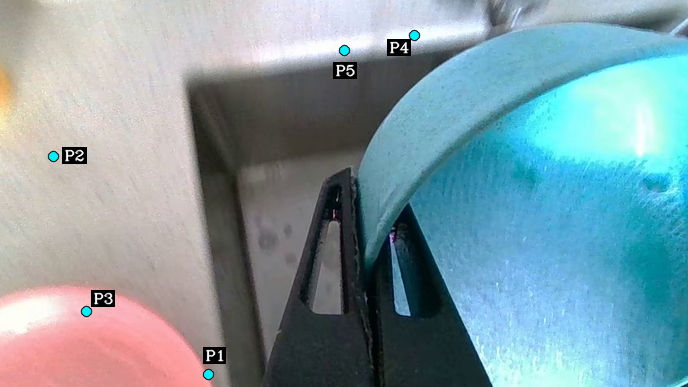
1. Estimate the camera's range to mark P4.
39.2 cm
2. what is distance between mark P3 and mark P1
8.7 cm
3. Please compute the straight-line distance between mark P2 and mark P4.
31.4 cm
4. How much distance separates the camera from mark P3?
25.9 cm
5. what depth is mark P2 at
30.8 cm
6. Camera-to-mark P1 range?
27.0 cm
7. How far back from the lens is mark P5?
37.9 cm
